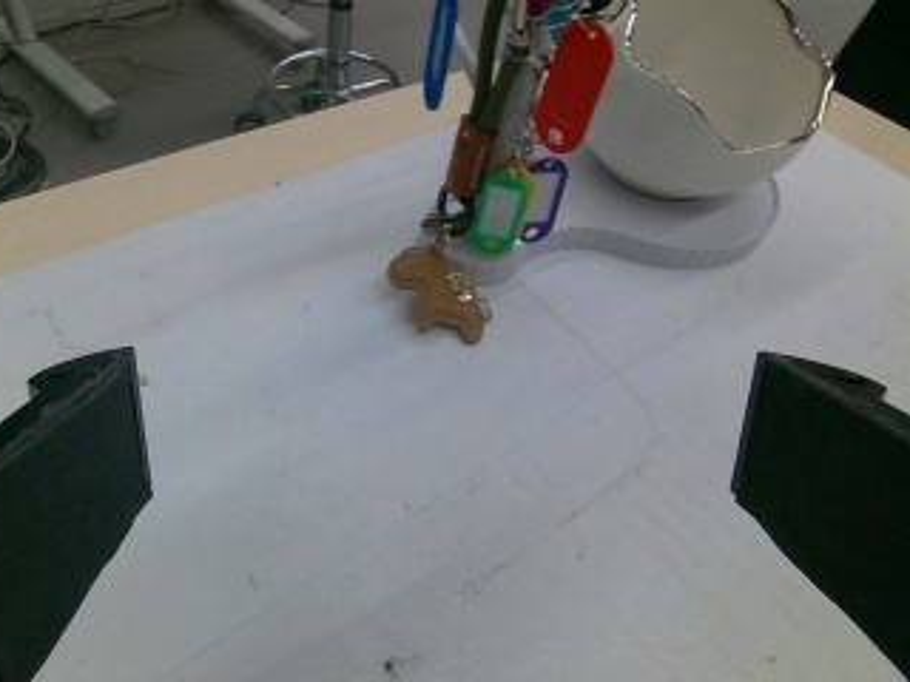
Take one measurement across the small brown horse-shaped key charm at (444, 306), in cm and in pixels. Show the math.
Real size ~ 5.1 cm
Endpoints: (416, 247), (460, 339)
Size in pixels = sqrt((460 - 416)**2 + (339 - 247)**2) = 102 px
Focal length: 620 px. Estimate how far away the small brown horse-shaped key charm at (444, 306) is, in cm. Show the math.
Distance from the camera = focal length * real size / size in pixels = 620 * 5.1 / 102 = 31.0 cm
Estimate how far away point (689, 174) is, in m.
0.324
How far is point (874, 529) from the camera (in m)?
0.071
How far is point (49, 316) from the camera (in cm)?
28.5
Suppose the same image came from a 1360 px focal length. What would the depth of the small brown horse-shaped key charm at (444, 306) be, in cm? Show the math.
Distance from the camera = focal length * real size / size in pixels = 1360 * 5.1 / 102 = 68.0 cm
